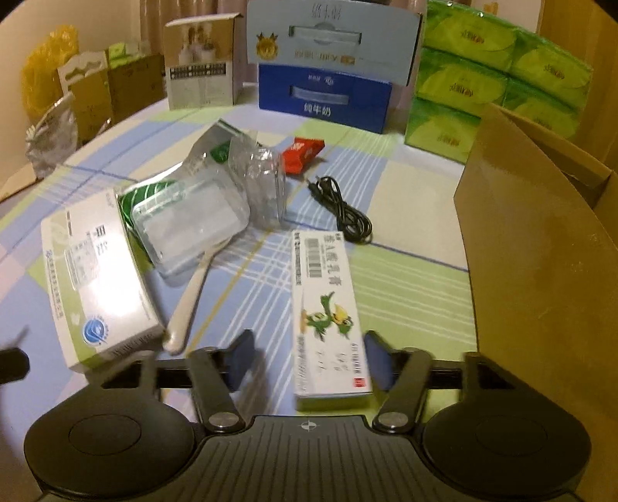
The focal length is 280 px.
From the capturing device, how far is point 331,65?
370mm

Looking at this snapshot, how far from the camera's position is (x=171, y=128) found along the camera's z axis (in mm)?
404

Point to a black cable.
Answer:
(344,212)

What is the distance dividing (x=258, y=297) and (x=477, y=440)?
0.577 feet

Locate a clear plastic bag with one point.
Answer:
[205, 224]

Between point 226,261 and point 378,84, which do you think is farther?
point 378,84

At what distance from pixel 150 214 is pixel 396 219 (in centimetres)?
22.8

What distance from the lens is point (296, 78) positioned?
404 millimetres

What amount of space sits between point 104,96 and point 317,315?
1.22 meters

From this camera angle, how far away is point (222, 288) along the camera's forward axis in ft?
0.68

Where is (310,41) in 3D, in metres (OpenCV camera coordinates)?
(0.004, -0.350, 0.349)

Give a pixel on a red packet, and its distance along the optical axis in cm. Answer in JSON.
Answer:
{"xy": [301, 153], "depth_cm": 30.4}

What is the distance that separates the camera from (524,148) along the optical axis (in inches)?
5.79

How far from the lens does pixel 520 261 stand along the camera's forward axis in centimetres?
14.6

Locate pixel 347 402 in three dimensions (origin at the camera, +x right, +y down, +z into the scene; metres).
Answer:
(0.023, 0.078, 0.153)

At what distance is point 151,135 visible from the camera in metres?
0.39

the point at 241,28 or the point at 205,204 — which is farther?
the point at 241,28

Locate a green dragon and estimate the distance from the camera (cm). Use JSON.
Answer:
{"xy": [328, 313], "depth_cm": 16.6}

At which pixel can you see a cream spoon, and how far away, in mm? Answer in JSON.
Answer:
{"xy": [189, 305], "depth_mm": 190}

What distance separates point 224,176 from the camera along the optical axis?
231 mm

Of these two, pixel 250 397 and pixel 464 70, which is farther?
pixel 464 70

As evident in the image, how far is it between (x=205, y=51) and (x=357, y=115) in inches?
11.69

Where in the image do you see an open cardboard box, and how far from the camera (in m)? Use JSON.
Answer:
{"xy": [541, 251], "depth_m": 0.123}
